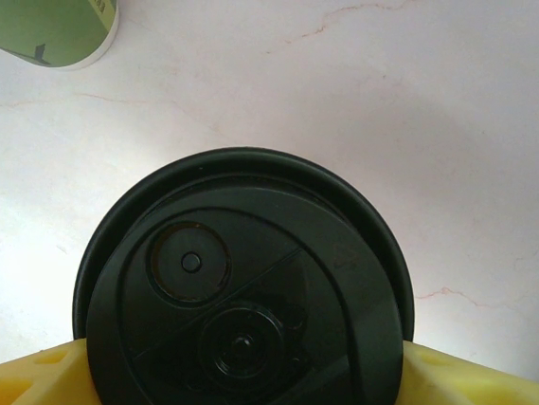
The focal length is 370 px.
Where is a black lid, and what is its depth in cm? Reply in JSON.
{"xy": [244, 312], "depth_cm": 8.3}
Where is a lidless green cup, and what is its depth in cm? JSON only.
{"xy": [53, 33], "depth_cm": 15.6}
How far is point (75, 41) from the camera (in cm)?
17.2
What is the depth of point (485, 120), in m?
0.207
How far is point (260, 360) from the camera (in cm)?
8.4
